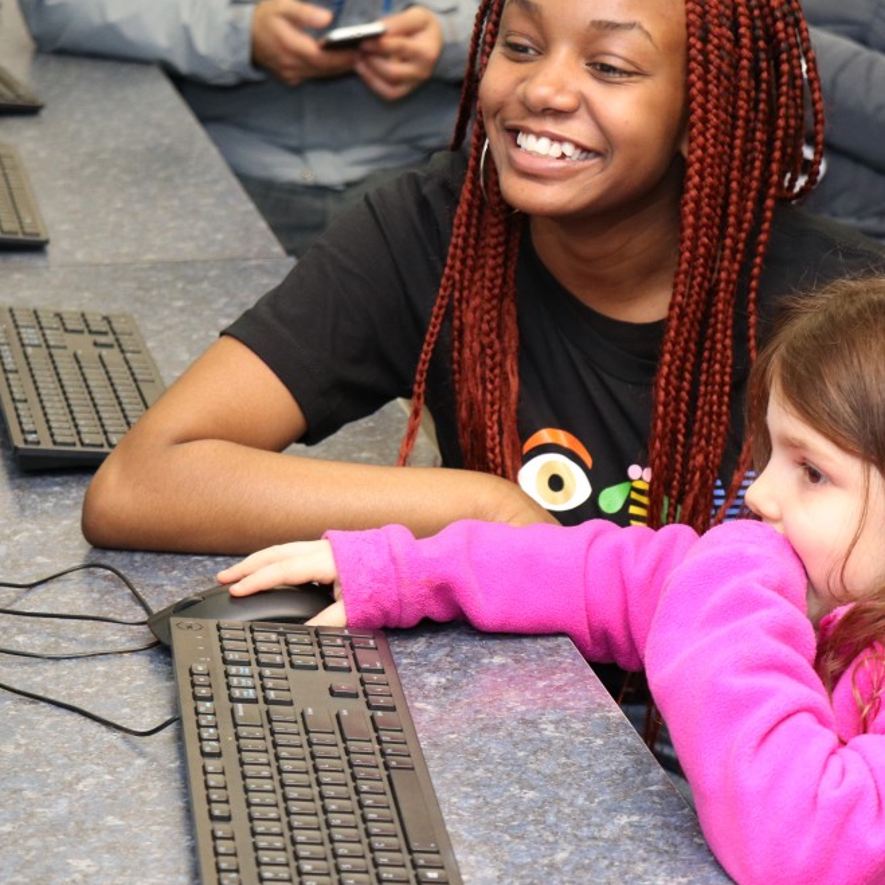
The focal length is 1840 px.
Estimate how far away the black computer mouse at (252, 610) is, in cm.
121.5
